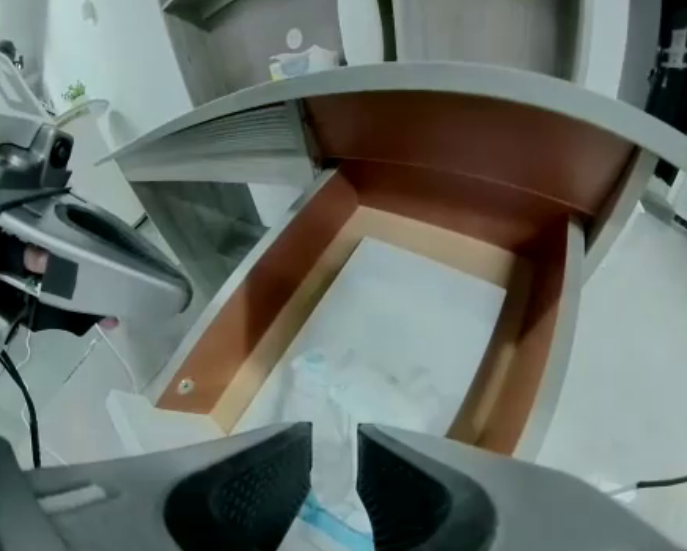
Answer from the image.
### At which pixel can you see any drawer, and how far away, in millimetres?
(293, 284), 197 mm

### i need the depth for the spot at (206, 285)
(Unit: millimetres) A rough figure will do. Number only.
827

